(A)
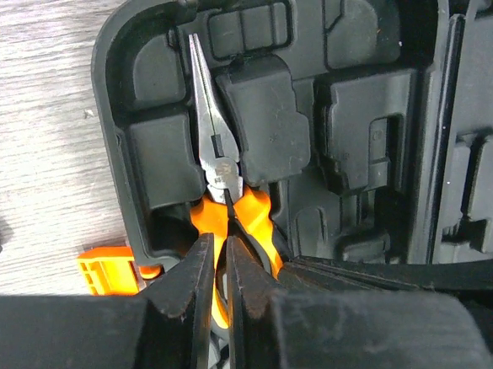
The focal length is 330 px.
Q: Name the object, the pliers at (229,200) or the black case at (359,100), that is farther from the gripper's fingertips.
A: black case
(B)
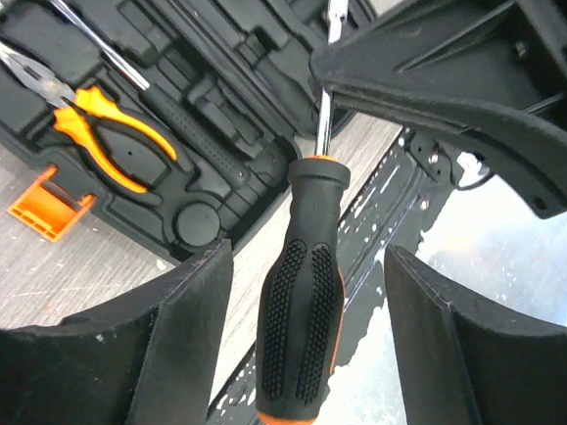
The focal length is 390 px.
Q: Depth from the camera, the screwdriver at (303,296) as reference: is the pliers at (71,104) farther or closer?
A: farther
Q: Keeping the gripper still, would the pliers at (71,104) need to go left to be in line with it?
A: no
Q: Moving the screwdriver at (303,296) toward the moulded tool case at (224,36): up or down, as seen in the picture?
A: up
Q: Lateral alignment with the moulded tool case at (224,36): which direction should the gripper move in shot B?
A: left
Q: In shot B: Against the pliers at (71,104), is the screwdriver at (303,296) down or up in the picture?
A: down
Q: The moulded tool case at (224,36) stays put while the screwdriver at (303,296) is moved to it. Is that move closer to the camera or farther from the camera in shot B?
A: farther
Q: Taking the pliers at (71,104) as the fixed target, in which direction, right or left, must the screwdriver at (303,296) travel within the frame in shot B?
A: left
